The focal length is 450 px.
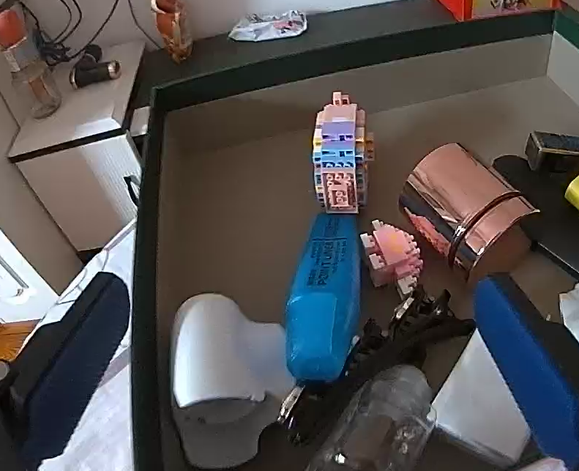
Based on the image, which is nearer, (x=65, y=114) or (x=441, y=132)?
(x=441, y=132)

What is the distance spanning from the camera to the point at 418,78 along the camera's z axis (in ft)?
0.869

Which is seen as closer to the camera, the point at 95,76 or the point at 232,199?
the point at 232,199

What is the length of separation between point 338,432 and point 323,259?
0.237 ft

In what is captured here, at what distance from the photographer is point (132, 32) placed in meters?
1.041

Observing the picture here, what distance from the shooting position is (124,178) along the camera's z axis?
93.1 centimetres

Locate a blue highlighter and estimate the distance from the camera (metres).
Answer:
(320, 298), 0.155 metres

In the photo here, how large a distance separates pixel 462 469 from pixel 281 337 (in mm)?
85

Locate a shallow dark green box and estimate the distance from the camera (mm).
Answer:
(150,254), 181 mm

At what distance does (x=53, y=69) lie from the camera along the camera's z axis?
1.020 meters

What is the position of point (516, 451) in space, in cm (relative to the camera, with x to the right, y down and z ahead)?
(7.4, 7.7, 12.7)

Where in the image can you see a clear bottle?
(368, 444)

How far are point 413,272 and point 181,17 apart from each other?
3.178 feet

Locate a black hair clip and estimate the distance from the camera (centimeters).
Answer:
(408, 335), 16.4 centimeters

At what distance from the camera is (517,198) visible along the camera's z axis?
0.547 ft

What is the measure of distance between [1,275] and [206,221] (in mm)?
922

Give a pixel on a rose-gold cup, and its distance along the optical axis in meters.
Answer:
[463,210], 0.172 meters

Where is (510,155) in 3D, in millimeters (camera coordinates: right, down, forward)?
(121, -40, 223)

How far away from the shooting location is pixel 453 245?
173mm

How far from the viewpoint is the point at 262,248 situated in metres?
0.226

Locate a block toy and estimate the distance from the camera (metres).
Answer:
[342, 159], 0.192 metres

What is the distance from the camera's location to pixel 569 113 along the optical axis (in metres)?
0.250

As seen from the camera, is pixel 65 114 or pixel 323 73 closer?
pixel 323 73
